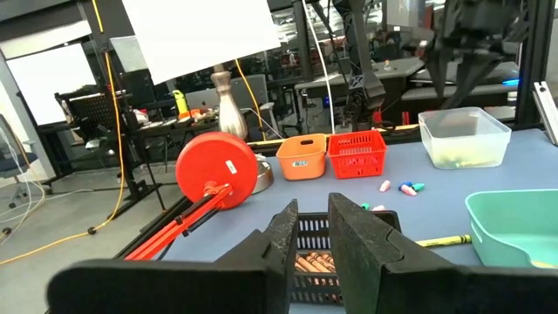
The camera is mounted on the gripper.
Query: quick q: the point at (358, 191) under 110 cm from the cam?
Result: Yes
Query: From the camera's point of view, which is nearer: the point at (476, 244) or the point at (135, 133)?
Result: The point at (476, 244)
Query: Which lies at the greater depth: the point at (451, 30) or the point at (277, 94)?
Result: The point at (277, 94)
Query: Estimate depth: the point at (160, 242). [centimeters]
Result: 36.7 cm
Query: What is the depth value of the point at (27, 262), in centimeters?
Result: 205.6 cm
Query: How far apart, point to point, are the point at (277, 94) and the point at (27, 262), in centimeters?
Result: 266.2 cm
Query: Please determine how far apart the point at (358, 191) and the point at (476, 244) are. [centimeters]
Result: 22.5 cm
